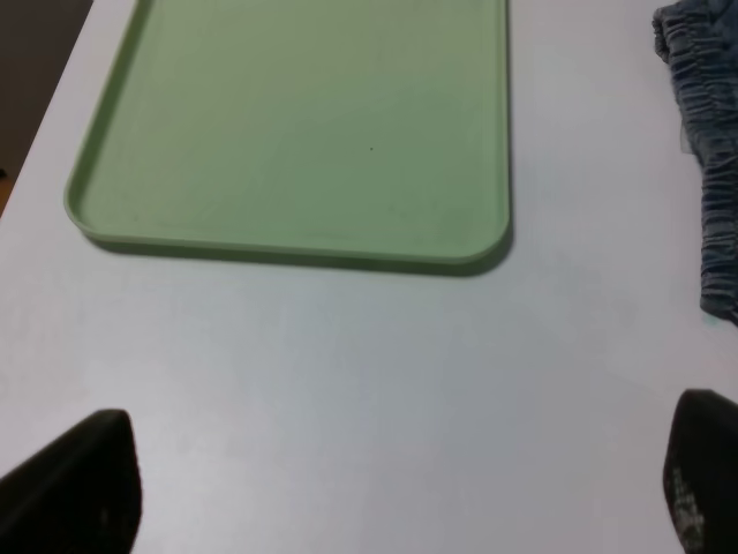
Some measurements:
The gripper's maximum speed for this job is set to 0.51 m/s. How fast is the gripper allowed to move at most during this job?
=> The gripper may move at up to 0.51 m/s.
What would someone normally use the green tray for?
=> It is normally used for holding or carrying items together.
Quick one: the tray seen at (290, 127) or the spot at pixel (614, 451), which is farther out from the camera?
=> The tray seen at (290, 127)
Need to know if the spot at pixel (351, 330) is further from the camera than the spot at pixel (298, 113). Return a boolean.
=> False
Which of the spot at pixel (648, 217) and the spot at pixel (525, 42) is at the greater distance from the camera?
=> The spot at pixel (525, 42)
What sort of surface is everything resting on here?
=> A smooth, whitish tabletop.
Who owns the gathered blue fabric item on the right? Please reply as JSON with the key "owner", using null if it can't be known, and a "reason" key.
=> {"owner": null, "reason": "The photo does not show who owns the fabric item."}
